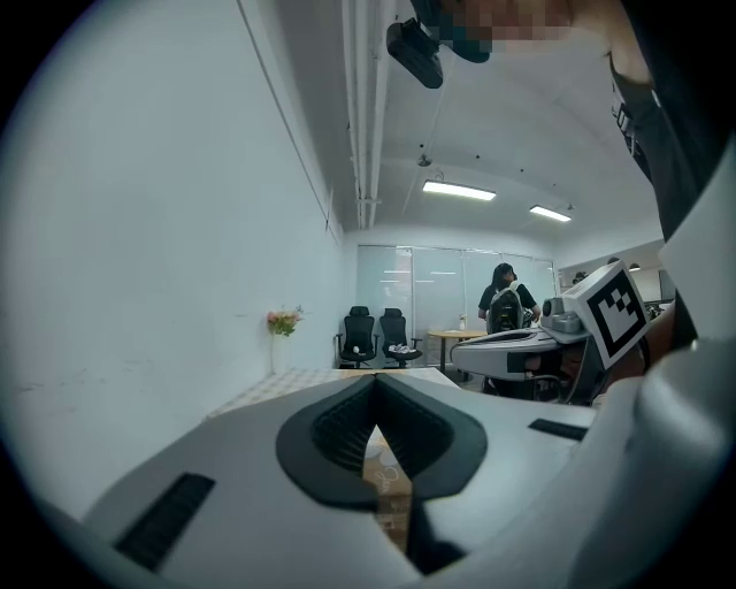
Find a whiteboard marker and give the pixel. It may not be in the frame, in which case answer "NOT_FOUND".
NOT_FOUND

depth from camera for the tabletop at (x=292, y=381)
It may not be in the frame, in which case answer "NOT_FOUND".
About 0.74 m

Tell which is farther away: the flower vase at (x=280, y=339) or the point at (x=251, y=379). It may not be in the frame, in which case answer "NOT_FOUND".
The flower vase at (x=280, y=339)

I want to know how far the point at (x=322, y=227) is from the point at (x=366, y=249).
About 1.51 m

Can you measure the point at (x=476, y=281) to the point at (x=426, y=366)?
About 1.93 m

